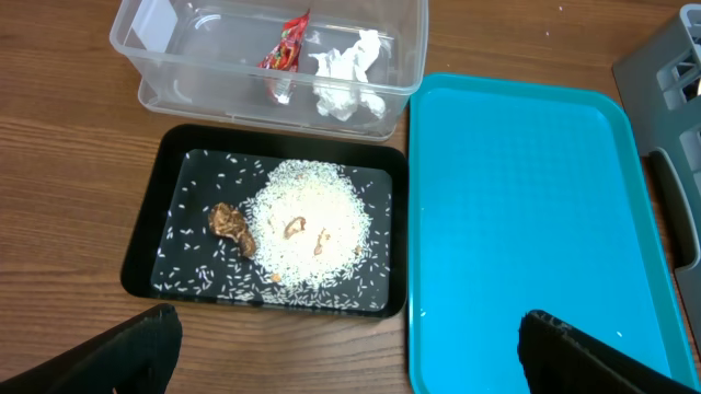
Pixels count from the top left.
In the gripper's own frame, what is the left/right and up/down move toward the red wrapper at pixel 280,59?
It's 8.4 centimetres left and 3.5 centimetres up.

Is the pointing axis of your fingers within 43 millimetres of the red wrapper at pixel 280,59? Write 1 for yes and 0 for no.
0

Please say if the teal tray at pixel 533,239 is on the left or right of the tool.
The answer is right.

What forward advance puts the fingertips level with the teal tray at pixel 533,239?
Around 28.3 centimetres to go.

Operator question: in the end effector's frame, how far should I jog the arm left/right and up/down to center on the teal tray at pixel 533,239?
Shift 21.4 centimetres right and 15.5 centimetres down.

